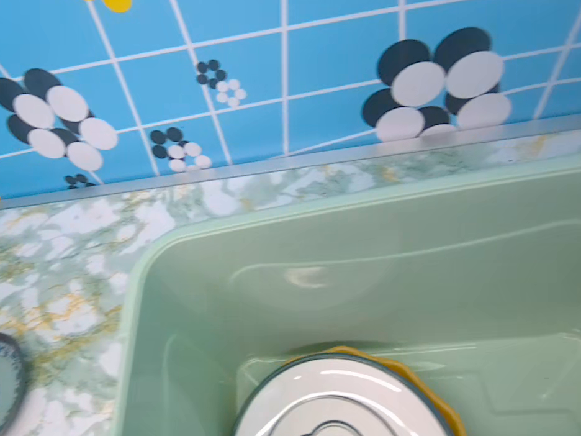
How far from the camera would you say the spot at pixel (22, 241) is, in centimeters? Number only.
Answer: 58.1
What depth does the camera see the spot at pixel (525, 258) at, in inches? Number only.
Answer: 12.5
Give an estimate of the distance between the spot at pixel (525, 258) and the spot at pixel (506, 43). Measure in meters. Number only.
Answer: 0.270
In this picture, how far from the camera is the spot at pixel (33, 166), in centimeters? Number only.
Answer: 62.0
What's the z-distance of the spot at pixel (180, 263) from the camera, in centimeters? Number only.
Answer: 29.2
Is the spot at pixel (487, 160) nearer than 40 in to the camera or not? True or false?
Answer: true
